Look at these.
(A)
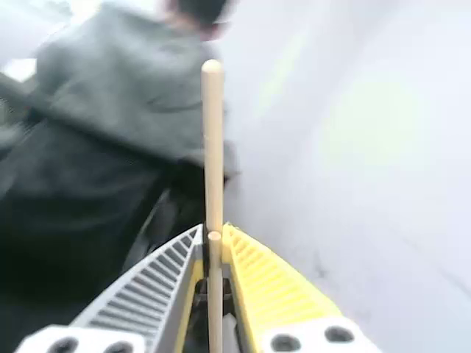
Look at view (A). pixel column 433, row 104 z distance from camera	76.2cm
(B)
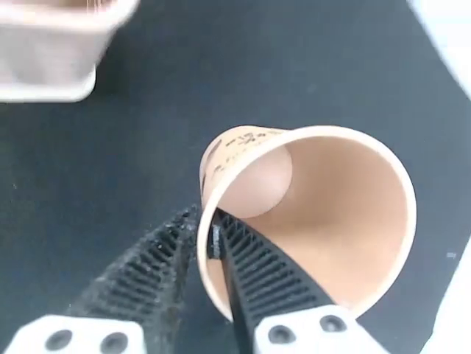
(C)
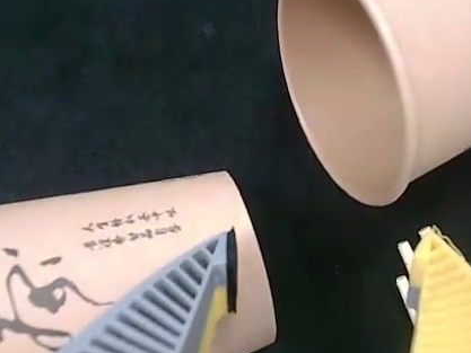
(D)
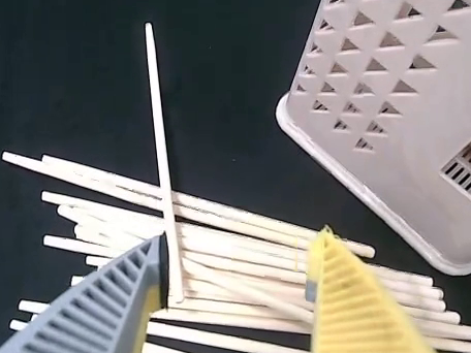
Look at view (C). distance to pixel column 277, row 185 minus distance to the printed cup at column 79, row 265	6.9cm
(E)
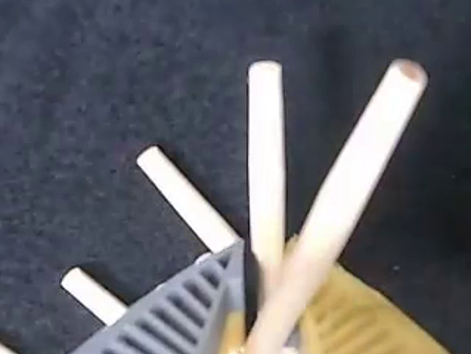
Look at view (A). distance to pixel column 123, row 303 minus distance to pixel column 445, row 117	-64.3cm
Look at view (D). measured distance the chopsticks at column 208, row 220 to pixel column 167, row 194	2.7cm
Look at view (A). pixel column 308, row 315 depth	8.5cm
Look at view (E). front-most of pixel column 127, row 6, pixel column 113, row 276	Pixel column 127, row 6
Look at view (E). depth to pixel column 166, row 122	12.3cm
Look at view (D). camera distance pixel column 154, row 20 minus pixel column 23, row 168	6.1cm
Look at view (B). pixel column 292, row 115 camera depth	31.2cm
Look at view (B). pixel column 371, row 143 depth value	12.8cm
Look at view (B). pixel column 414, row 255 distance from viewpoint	39.5cm
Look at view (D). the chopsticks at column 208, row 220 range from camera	26.1cm
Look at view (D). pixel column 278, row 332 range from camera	24.2cm
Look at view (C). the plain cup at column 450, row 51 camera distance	11.3cm
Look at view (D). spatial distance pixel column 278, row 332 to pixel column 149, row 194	9.9cm
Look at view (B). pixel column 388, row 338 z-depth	39.0cm
